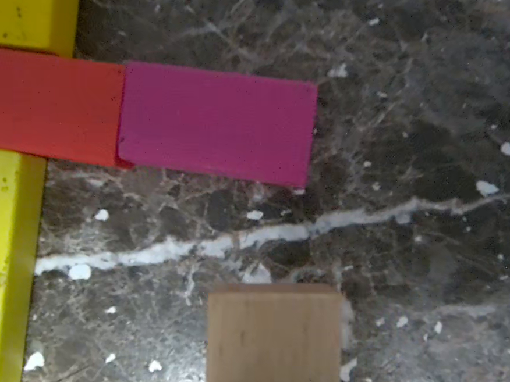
Find the real distance, not the image one, between the red block seen at (27, 102) and the pink block seen at (205, 121).
(1) 58 millimeters
(2) 28 millimeters
=> (1) 58 millimeters
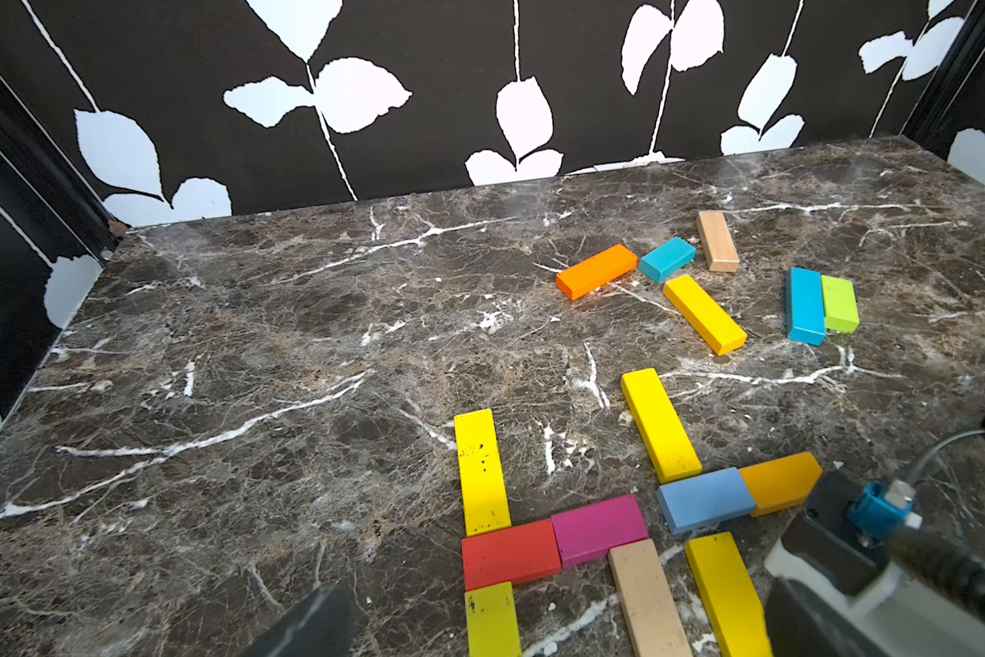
Find the real distance, not the image one, between the pink bar seen at (603, 525) and the yellow bar seen at (671, 451).
(1) 76 millimeters
(2) 679 millimeters
(3) 157 millimeters
(4) 327 millimeters
=> (1) 76 millimeters
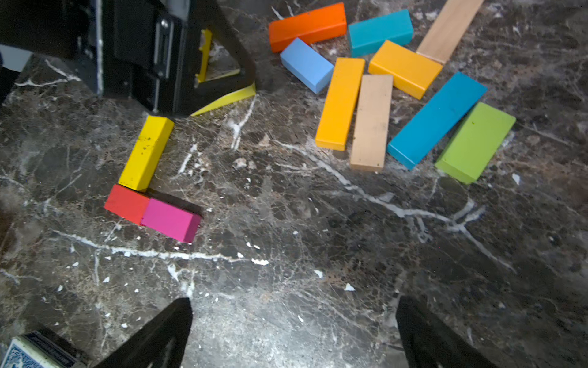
Find the real distance, not the image one, between the yellow block seen at (344, 88) and the pink bar seen at (176, 223).
(1) 116 millimeters
(2) 217 millimeters
(3) 62 millimeters
=> (2) 217 millimeters
